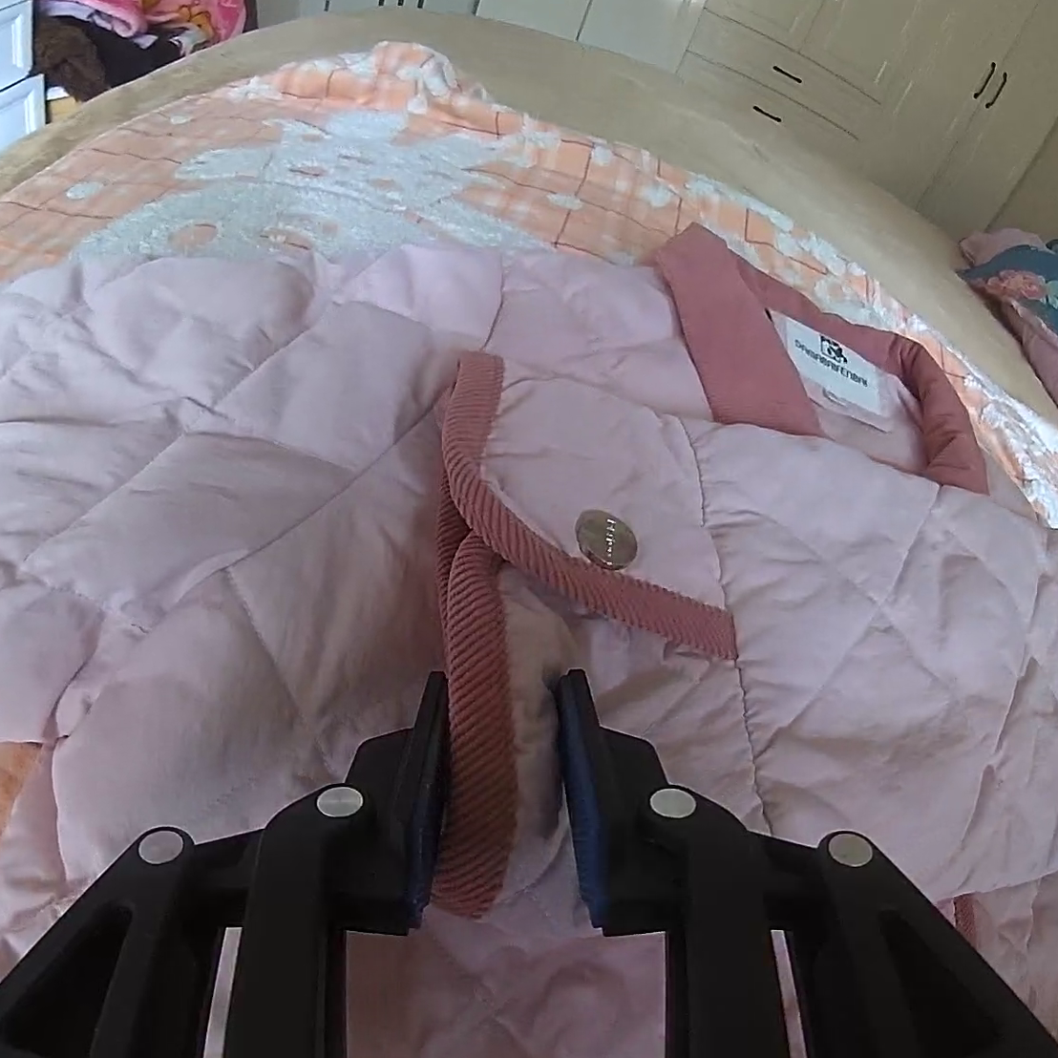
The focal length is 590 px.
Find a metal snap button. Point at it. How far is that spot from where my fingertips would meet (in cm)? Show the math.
Where the fingertips would meet: pixel (502, 704), depth ≈ 13.1 cm
Metal snap button: pixel (606, 539), depth ≈ 13.1 cm
Ahead = object depth - fingertip depth = 13.1 - 13.1 = 0.0 cm
Right of the fingertips ≈ 2.4 cm
Down from the fingertips ≈ -3.7 cm
Distance = √(ahead² + right² + down²) = √(0.0² + 2.4² + (-3.7)²) = 4.4 cm
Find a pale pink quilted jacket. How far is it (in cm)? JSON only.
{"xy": [237, 476], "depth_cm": 14.1}
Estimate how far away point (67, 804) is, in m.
0.09
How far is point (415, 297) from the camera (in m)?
0.20
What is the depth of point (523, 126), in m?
0.38
